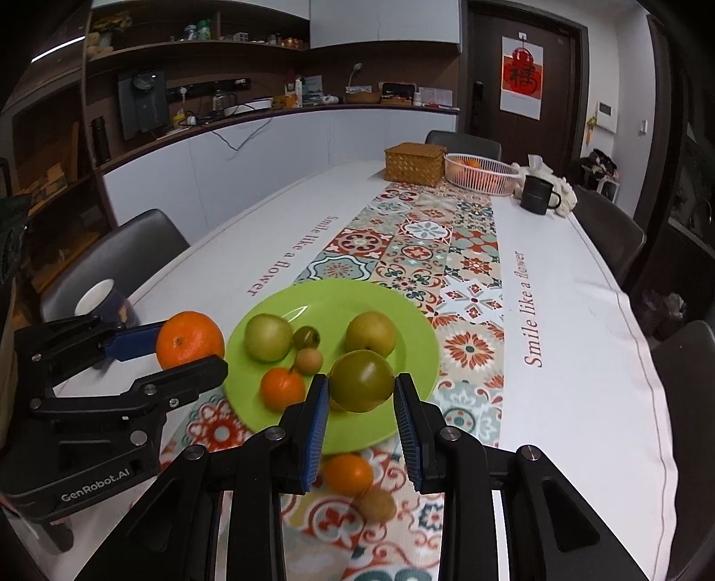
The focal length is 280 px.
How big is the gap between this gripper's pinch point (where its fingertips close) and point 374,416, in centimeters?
10.5

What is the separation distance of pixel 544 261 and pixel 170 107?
1699 mm

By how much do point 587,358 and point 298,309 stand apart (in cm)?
37.8

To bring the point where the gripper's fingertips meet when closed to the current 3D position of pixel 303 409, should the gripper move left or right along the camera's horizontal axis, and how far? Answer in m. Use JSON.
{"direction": "left", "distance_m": 0.021}

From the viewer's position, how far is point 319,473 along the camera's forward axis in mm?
192

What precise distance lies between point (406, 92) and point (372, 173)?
130.4cm

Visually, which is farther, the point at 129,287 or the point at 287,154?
the point at 287,154

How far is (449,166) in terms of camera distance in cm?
75.1

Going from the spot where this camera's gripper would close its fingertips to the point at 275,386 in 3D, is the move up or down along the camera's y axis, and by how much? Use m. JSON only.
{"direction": "down", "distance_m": 0.028}

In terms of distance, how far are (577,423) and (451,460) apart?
0.258m

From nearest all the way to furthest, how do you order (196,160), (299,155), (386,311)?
1. (386,311)
2. (196,160)
3. (299,155)

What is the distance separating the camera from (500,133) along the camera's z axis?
1628 mm

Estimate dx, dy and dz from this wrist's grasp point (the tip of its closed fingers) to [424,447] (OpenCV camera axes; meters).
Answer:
(0.016, 0.002, -0.061)

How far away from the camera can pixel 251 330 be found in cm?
25.2

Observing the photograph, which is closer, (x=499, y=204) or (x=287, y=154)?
(x=499, y=204)

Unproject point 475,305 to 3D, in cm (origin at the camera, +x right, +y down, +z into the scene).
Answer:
(15.1, -0.4, 34.3)

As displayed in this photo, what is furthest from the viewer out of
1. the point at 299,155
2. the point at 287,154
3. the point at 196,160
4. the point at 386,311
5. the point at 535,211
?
the point at 299,155

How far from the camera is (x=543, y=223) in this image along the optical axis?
0.572 metres

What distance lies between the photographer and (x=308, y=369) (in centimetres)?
25.1

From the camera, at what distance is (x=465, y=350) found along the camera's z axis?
0.939 feet

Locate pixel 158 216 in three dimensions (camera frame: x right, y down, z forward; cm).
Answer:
(-44.0, -19.7, 45.5)

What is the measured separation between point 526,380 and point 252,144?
54.96 inches

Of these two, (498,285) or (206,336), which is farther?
(498,285)

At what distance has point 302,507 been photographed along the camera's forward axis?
0.170 metres

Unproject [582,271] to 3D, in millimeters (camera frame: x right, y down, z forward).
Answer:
(437, -71, 413)

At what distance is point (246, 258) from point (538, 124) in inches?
89.74

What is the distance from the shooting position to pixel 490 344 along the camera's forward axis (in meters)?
0.292
